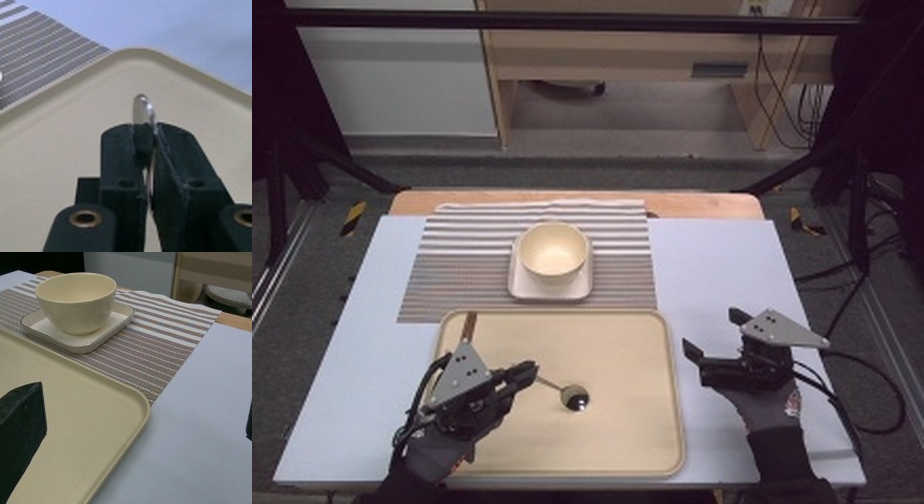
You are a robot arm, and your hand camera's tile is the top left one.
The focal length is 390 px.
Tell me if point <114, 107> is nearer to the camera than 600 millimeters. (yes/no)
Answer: yes
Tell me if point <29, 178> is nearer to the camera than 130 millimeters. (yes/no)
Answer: no
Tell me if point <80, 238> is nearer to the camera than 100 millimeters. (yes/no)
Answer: yes
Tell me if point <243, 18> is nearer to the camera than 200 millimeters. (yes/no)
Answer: no
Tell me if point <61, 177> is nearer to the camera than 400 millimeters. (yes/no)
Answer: yes
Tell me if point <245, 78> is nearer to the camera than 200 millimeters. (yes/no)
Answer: no
